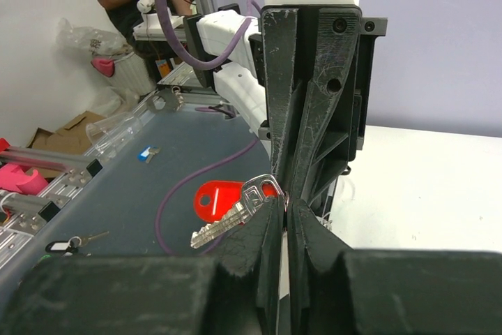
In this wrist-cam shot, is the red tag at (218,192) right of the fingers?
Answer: nope
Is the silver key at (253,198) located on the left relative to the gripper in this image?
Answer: yep
